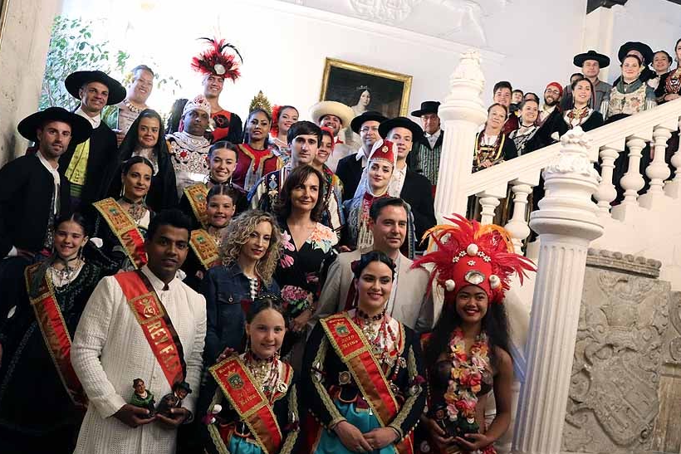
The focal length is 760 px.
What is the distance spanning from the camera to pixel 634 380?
14.7ft

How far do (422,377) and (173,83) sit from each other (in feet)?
21.8

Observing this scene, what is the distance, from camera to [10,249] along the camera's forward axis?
3.95 metres

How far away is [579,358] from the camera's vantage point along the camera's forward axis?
14.3 feet

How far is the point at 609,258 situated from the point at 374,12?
638 cm

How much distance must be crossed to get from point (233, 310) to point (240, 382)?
44 cm

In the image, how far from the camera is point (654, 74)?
261 inches

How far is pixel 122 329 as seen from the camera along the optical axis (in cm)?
295

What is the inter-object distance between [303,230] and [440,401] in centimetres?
113

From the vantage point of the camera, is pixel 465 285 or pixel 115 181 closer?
pixel 465 285

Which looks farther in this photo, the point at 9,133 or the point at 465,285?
the point at 9,133

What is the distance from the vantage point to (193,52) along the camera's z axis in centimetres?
905

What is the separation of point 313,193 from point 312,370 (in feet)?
3.47

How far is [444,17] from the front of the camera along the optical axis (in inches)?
401

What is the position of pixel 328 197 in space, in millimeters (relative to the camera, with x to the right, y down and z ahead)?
(-65, -157, 4102)

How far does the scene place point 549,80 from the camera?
10421 mm

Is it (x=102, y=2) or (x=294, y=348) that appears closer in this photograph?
(x=294, y=348)

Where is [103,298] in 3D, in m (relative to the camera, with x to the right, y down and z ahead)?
(-0.92, 0.28, 2.97)

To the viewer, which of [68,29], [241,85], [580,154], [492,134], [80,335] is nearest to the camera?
[80,335]

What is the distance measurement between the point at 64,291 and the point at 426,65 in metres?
7.29

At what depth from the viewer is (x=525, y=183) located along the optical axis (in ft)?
14.7

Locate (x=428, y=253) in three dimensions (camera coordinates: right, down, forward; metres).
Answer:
(0.41, 0.12, 3.52)

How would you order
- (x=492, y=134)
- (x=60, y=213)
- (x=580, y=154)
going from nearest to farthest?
(x=580, y=154)
(x=60, y=213)
(x=492, y=134)
